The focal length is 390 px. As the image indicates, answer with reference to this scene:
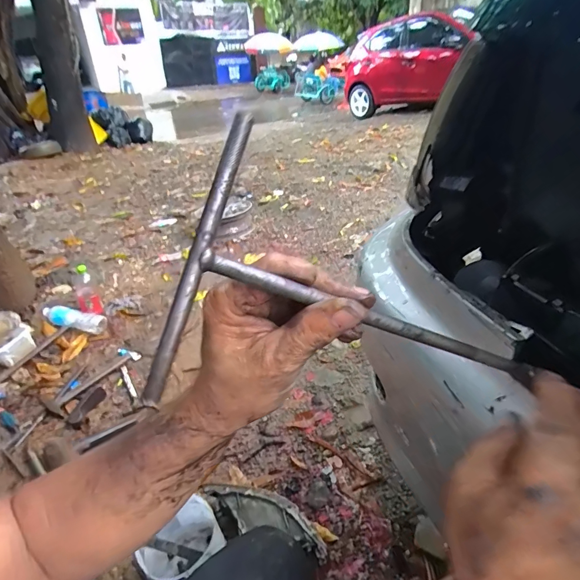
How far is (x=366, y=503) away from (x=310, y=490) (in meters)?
0.133

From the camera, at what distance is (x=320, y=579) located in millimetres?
777

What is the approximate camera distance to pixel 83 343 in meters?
1.643

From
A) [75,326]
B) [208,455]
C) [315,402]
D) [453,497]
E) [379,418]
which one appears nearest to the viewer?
[453,497]

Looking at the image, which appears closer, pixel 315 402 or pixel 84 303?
pixel 315 402

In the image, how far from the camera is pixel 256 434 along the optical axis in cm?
110.1

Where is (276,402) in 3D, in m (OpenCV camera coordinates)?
(-0.008, 0.065, 0.225)

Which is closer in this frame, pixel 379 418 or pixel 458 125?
pixel 458 125

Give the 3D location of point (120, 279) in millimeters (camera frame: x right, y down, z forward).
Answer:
(-975, -63, 2240)

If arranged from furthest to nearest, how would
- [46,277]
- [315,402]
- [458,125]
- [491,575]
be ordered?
[46,277]
[315,402]
[458,125]
[491,575]

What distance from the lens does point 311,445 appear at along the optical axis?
105.8 cm

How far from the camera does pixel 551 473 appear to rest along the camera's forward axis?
0.180 meters

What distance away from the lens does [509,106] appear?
0.345 metres

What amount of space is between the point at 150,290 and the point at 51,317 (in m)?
0.545

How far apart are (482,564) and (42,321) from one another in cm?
198.7

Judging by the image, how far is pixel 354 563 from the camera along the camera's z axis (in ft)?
2.620

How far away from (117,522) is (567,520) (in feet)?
0.904

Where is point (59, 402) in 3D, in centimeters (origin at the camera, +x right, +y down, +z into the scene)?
(-75.5, 36.7, 127.4)

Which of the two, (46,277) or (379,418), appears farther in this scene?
(46,277)

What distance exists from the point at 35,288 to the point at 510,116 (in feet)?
7.389

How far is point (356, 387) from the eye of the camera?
1.220 m

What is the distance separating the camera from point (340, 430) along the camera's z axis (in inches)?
42.78

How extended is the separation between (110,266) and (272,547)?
2092 millimetres
